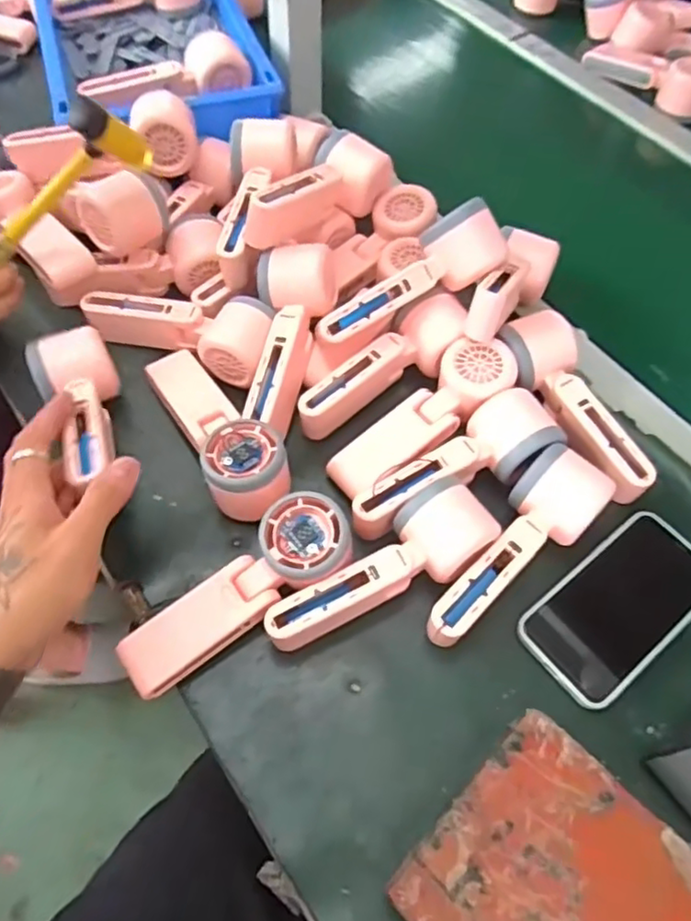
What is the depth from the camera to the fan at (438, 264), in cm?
51.8
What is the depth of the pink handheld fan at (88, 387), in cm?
47.1
